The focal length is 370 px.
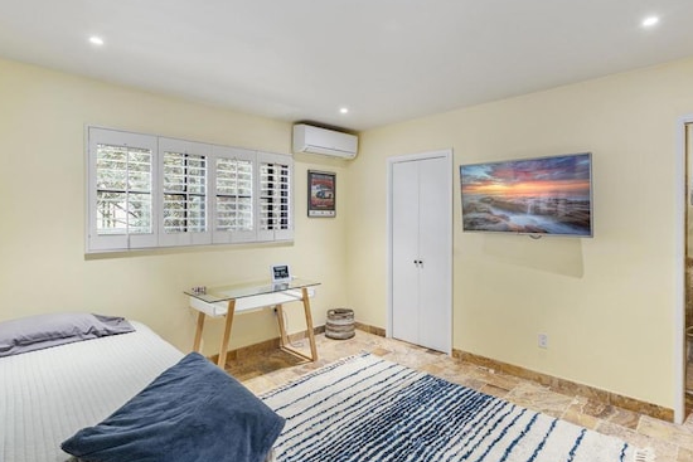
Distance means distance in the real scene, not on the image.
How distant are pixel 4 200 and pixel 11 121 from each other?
1.78ft

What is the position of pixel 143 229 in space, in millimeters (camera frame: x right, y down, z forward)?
(-1683, -14, 3205)

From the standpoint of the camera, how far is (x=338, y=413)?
2.75 m

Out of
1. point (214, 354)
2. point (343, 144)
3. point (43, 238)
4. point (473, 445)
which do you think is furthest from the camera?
point (343, 144)

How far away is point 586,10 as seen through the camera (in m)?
1.83

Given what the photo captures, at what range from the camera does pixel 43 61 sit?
8.62 feet

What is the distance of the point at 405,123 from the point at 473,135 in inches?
33.8

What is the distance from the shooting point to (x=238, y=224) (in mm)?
3803

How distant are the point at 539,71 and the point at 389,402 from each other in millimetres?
2718

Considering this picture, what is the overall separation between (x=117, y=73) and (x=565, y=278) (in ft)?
12.5

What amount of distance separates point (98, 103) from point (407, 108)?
8.60 ft

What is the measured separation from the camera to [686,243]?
8.06 ft

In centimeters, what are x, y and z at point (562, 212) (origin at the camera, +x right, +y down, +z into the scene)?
(170, -15, 285)

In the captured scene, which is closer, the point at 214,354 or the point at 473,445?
the point at 473,445

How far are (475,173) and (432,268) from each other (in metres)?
1.13

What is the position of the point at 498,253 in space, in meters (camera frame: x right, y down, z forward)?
(1.41, 0.21, 3.39)

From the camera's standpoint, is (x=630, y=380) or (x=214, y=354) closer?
(x=630, y=380)

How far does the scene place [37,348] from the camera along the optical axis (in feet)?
8.02

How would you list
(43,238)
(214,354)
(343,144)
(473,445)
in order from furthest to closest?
(343,144) → (214,354) → (43,238) → (473,445)

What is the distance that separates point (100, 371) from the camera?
6.99 ft

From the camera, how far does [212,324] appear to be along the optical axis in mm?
3664

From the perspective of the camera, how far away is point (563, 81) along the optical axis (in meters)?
2.82

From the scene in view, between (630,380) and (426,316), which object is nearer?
(630,380)
